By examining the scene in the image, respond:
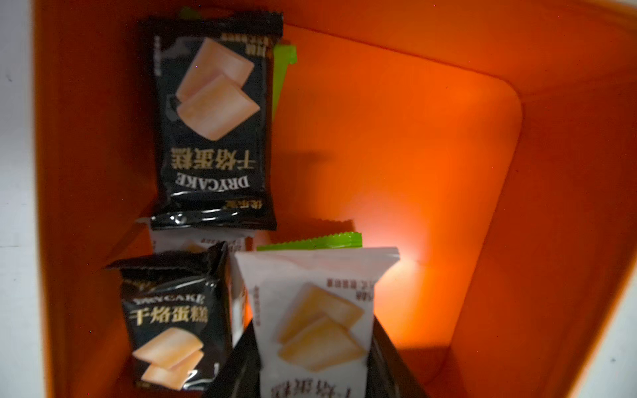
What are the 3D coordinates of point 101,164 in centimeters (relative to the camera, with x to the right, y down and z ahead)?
(-7.7, -1.0, 8.0)

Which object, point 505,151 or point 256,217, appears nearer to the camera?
point 256,217

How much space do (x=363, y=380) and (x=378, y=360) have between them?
0.01 m

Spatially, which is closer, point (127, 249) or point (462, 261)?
point (127, 249)

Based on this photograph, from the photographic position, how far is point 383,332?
0.08 m

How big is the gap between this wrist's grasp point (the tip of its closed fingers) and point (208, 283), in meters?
0.05

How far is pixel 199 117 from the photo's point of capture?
3.29 inches

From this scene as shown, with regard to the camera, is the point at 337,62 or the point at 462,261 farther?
the point at 462,261

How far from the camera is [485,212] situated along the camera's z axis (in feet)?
0.42

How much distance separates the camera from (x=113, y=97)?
3.15 inches

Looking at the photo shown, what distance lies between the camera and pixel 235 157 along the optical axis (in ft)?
0.29

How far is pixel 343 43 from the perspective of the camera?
109 mm

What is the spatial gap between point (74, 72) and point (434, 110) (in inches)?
5.65

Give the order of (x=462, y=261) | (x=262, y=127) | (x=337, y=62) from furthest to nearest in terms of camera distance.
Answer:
1. (x=462, y=261)
2. (x=337, y=62)
3. (x=262, y=127)

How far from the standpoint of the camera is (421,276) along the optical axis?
0.13m

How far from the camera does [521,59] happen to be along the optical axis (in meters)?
0.10

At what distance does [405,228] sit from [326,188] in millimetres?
50

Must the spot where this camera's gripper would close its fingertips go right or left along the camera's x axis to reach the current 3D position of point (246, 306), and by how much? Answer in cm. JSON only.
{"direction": "left", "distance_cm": 3.6}

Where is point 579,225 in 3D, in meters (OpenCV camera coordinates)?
(0.102, 0.011, 0.086)

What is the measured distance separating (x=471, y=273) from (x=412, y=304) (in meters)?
0.04

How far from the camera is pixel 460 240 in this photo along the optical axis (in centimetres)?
13.0

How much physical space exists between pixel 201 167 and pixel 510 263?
15.1cm

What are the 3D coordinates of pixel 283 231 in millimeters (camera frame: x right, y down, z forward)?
(-18, 19, 125)

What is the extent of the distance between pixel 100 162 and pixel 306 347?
0.09 meters

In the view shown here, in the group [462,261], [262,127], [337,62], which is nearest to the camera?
[262,127]

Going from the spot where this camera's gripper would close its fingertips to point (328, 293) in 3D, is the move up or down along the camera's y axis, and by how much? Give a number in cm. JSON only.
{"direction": "up", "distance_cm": 2.2}

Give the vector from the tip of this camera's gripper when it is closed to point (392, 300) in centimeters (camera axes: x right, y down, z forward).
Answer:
(4.7, 1.0, 4.1)
